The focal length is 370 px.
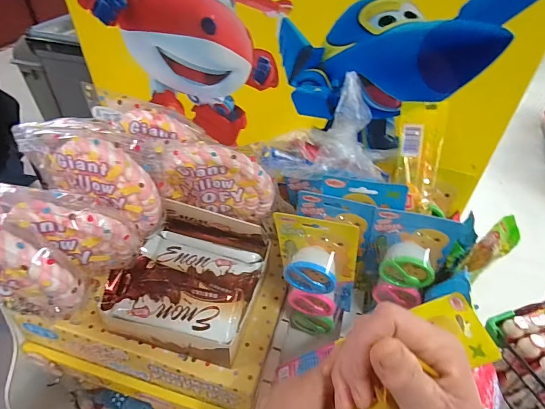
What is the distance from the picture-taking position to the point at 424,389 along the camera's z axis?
204 mm

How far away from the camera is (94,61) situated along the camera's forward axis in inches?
17.16

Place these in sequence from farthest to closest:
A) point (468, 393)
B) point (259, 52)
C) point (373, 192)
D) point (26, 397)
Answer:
point (26, 397) > point (259, 52) > point (373, 192) > point (468, 393)

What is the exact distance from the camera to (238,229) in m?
0.407

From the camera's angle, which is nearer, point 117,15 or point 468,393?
point 468,393

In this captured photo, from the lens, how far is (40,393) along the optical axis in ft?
1.627

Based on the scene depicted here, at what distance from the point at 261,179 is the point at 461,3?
0.740ft

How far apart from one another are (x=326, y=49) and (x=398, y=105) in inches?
3.50

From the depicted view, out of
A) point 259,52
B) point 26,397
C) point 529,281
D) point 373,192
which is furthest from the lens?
point 529,281

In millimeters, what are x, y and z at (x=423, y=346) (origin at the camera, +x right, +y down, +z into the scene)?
(89, 84, 217)

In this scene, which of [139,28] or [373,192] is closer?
[373,192]

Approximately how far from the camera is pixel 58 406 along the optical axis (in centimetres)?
52.7

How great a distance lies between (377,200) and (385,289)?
4.57 inches

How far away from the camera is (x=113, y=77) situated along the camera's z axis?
440 millimetres

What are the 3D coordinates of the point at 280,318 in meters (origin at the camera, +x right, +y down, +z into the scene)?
(0.009, 0.136, 0.437)

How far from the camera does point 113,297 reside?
1.248ft

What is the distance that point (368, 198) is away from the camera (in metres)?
0.344

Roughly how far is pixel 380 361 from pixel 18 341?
43.3cm

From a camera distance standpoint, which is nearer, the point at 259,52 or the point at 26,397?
the point at 259,52

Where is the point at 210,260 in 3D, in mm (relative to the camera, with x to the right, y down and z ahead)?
(-70, 63, 413)

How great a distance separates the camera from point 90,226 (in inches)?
12.30

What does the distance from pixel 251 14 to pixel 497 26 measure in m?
0.211

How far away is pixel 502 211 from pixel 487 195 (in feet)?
0.333
